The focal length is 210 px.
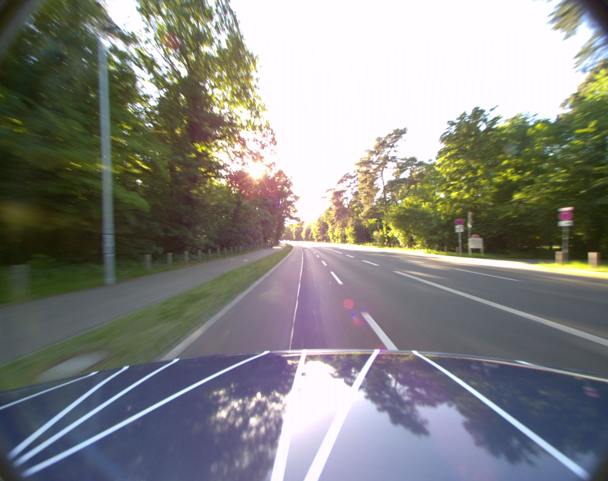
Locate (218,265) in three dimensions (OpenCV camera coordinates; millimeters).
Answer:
(-5799, 1513, 14262)

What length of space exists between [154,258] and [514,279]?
19318 mm

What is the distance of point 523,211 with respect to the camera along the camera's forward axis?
1681cm

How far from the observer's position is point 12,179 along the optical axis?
720 cm

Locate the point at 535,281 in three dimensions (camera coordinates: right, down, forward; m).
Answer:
(8.15, 1.39, 7.57)

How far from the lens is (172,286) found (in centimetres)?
792

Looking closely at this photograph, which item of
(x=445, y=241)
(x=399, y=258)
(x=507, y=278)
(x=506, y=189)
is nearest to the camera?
(x=507, y=278)

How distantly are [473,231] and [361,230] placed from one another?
4103cm

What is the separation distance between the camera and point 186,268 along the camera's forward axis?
12.7 m

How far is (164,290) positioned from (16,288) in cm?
410

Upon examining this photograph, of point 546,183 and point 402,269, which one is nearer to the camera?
point 402,269

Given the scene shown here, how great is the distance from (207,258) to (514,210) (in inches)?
992

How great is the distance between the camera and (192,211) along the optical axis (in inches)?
637

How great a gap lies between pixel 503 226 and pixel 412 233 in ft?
32.1

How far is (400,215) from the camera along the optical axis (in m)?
29.9

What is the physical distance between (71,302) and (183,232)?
29.5 ft

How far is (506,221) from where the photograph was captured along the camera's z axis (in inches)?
743

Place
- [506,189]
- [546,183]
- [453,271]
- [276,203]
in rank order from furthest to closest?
[276,203] > [506,189] > [546,183] > [453,271]

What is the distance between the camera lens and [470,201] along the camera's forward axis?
2069cm

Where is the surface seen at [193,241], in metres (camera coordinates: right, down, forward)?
(-8.32, -0.12, 15.84)

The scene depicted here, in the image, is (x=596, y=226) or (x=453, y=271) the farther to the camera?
(x=596, y=226)

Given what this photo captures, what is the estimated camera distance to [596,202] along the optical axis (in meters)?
16.4

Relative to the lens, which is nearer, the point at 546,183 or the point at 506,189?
the point at 546,183
